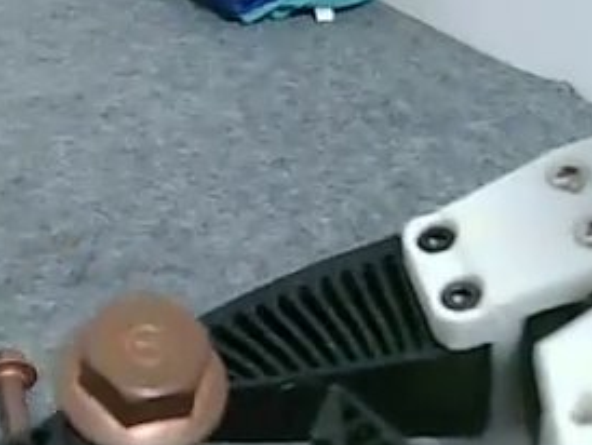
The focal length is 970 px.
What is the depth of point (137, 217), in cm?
45.8
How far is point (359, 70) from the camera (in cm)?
63.3
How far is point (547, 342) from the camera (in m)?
0.120
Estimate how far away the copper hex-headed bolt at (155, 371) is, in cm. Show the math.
Real size: about 2.1 cm
Opposite edges: (87, 439), (202, 325)
Size in the image = sqrt((202 - 87)^2 + (439 - 325)^2) = 162 px
Distance = focal length * real size / size in the image = 970 * 2.1 / 162 = 12.6 cm
